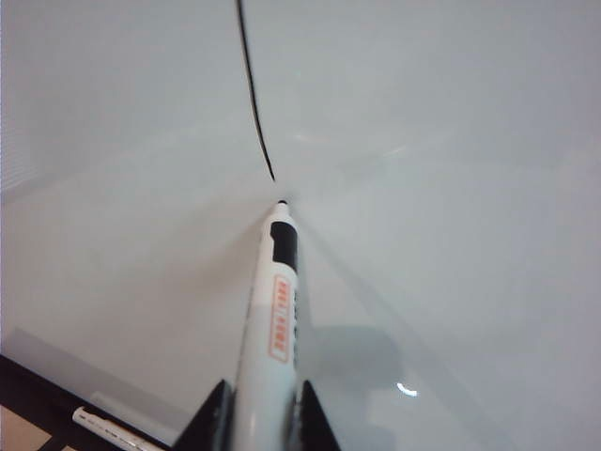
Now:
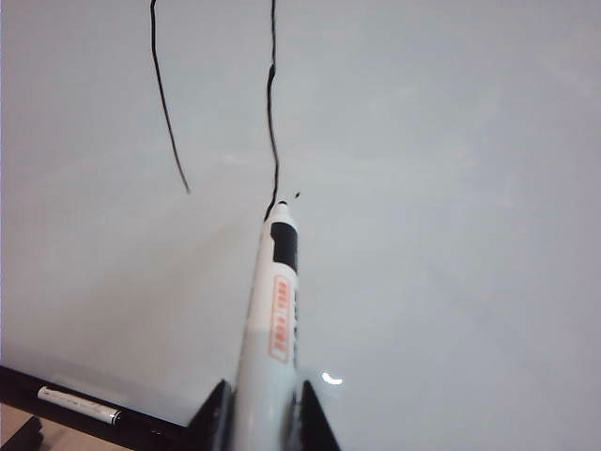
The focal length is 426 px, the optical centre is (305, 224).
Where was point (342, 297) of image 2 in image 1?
[536, 373]
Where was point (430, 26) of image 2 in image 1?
out of view
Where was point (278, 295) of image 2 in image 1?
moved
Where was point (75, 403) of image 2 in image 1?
[114, 435]
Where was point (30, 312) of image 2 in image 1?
[61, 320]
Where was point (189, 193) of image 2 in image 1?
[271, 173]
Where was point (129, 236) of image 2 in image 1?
[177, 236]
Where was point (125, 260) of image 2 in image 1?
[172, 270]
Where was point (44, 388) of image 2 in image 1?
[80, 409]
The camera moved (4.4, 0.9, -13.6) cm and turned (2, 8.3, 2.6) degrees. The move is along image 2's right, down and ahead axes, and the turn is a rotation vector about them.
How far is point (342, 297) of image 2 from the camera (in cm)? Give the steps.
Same point in image 1: (536, 373)
Lens distortion: small
Corrected for the turn = (536, 373) rotated by (-2, -8.3, -2.6) degrees = (470, 371)
Parallax in x = 470 − 342 = 128 px
Pixels from centre = 470 − 305 = 165 px
Depth = (focal length × move right − pixels from centre × move ahead) ÷ parallax = (426 × 4.4 − 165 × (-13.6)) ÷ 128 = (1874.4 − (-2244)) ÷ 128 = 4118.4 ÷ 128 = 32.2 cm
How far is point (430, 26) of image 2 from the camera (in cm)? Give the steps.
Same point in image 1: out of view, so can't triangulate
Depth by eye ≈ 22.3 cm
